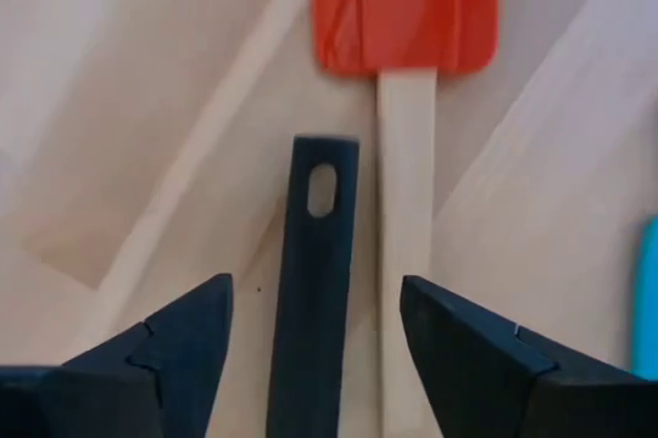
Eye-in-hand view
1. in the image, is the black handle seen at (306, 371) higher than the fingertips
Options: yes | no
no
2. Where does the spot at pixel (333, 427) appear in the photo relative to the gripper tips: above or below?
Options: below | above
below
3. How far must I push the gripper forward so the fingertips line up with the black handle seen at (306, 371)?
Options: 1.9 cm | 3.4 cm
1.9 cm
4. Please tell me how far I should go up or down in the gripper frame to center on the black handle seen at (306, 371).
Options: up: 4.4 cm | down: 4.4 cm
down: 4.4 cm
